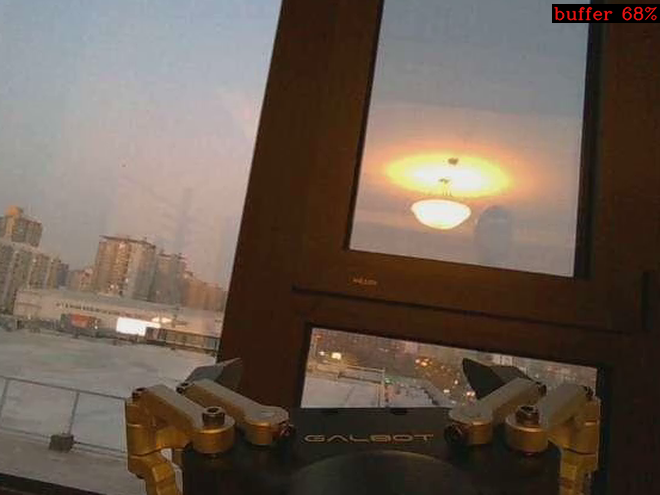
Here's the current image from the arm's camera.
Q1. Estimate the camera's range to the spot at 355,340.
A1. Estimated at 61.9 centimetres.

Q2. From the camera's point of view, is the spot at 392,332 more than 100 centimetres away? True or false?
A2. False

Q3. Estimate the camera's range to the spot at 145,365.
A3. Close to 66.0 centimetres.

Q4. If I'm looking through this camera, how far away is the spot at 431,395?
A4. The depth is 59.2 centimetres.

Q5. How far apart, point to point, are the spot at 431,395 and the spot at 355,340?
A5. About 11.9 centimetres, straight-line.

